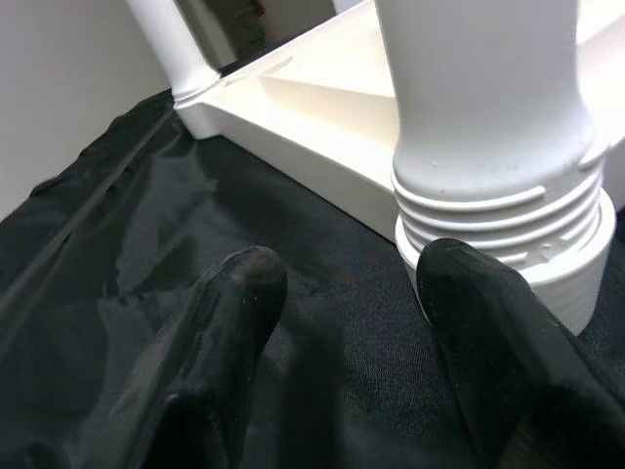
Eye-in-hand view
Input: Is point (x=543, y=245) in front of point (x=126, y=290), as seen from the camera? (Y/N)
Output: Y.
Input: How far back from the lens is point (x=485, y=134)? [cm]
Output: 7.9
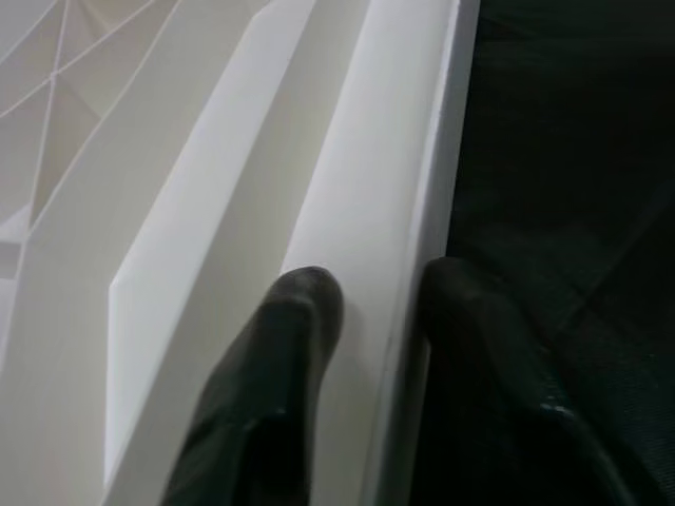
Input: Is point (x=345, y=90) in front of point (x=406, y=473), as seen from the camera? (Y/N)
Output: N.
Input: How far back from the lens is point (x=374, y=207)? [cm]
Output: 14.6
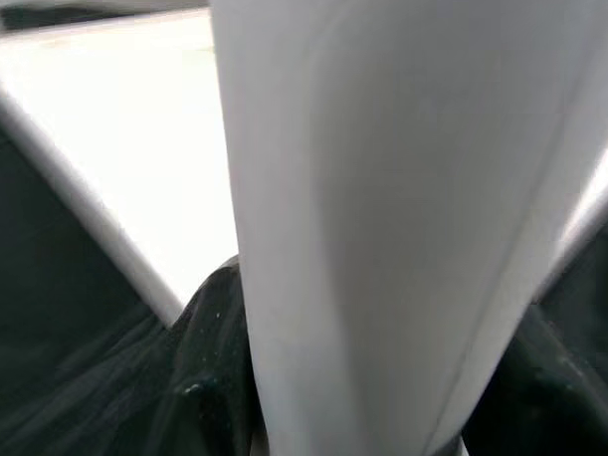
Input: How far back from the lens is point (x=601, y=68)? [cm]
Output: 6.8
